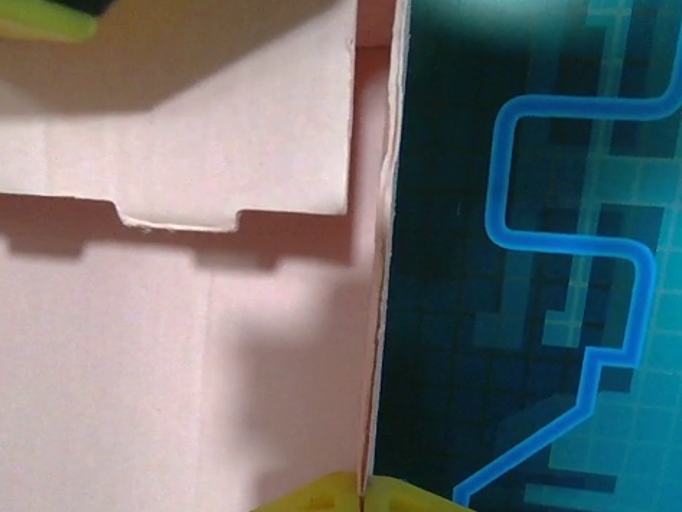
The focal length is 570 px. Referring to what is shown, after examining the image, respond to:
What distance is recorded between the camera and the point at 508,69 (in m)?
0.48

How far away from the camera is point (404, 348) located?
54.9cm

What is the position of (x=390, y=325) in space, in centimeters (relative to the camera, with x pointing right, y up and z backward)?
(4.8, -6.8, -54.7)

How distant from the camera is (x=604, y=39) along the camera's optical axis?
46.3cm

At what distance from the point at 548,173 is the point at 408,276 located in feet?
0.51

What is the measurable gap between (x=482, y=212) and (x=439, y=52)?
0.14 m

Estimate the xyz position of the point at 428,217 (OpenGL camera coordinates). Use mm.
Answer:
(81, 35, -520)

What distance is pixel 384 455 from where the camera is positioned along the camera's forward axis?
0.58 meters

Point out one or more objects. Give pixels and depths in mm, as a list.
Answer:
- blue circuit-pattern backdrop (642, 261): 489 mm

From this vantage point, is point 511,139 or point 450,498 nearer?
point 511,139

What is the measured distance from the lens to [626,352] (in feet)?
1.66

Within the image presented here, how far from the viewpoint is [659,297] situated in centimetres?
49.1

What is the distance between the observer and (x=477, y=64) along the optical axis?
487 mm

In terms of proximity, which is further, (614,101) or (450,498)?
(450,498)

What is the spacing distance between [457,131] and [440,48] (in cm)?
7.1

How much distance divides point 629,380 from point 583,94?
0.856 feet

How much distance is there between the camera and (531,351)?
0.52m

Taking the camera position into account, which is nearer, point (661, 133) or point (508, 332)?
point (661, 133)
